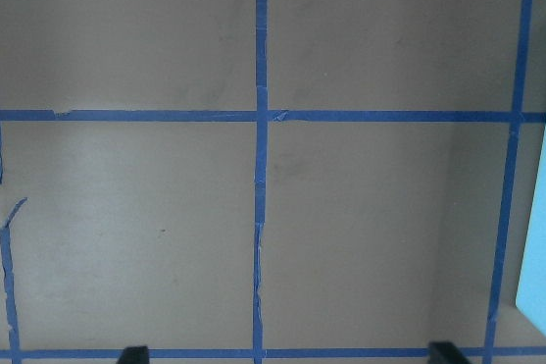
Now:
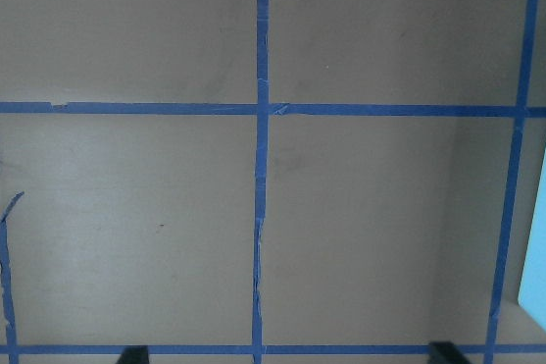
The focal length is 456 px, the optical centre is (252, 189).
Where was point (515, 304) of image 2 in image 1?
[512, 307]
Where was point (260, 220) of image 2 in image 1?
[260, 225]
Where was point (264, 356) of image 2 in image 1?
[264, 360]
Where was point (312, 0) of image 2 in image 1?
[309, 9]
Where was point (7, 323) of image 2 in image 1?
[10, 328]
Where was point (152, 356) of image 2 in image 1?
[153, 360]
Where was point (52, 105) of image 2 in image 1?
[55, 113]
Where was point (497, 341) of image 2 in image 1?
[495, 344]
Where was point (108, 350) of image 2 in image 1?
[109, 354]
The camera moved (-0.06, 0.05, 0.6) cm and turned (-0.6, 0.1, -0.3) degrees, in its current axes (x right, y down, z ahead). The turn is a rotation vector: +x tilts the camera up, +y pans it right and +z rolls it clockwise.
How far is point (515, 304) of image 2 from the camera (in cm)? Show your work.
Match in image 1: (512, 307)
Lens distortion: small
Corrected for the turn = (512, 307) rotated by (0.6, -0.1, 0.3) degrees = (510, 303)
Shift in x = 510 - 515 = -5 px, too small to triangulate
Depth ≈ 45.6 cm
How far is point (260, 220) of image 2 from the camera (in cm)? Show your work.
Match in image 1: (260, 225)
Lens distortion: small
Corrected for the turn = (260, 225) rotated by (0.6, -0.1, 0.3) degrees = (259, 220)
Shift in x = 259 - 260 = -1 px, too small to triangulate
Depth ≈ 43.4 cm
